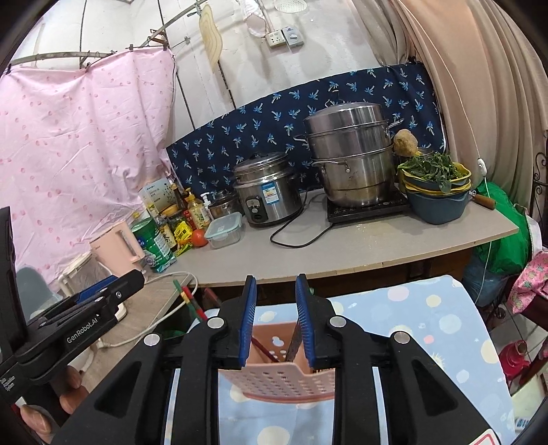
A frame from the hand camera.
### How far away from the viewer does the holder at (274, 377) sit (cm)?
approx. 21.9 centimeters

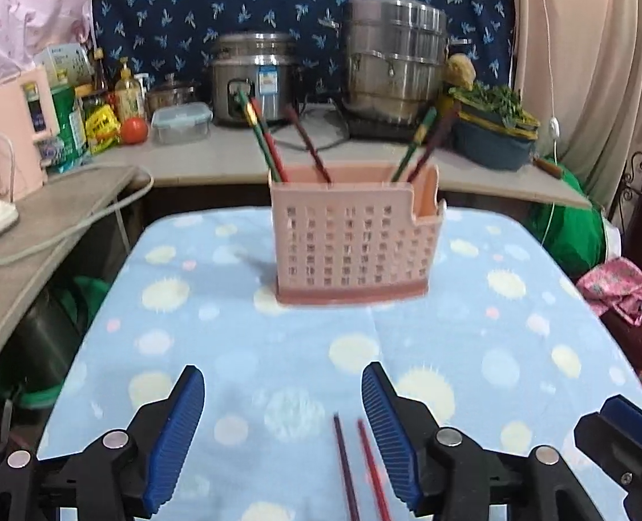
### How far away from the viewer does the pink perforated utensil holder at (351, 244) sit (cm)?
approx. 36.0 centimeters

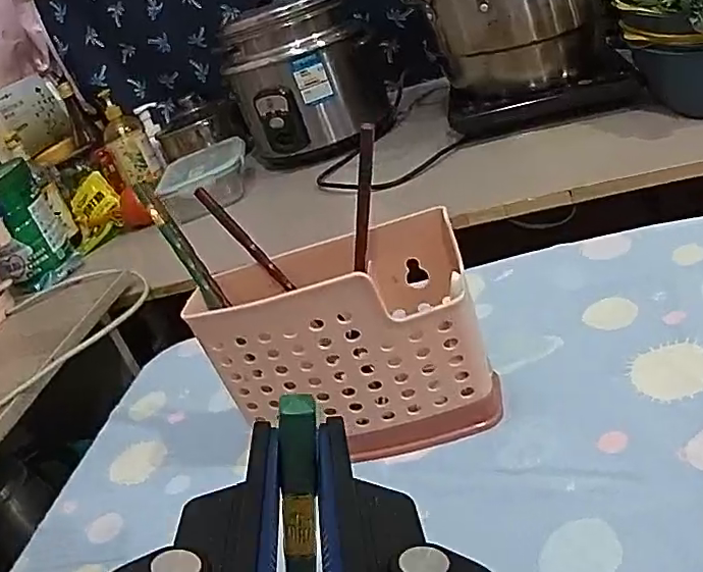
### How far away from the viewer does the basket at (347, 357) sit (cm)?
approx. 41.2 centimeters

